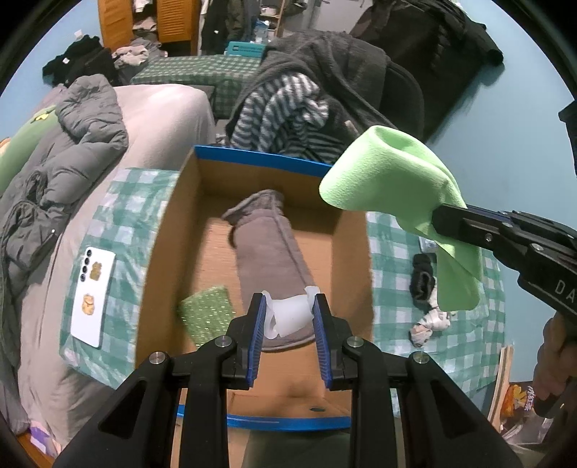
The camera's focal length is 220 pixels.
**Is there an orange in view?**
No.

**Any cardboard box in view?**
Yes.

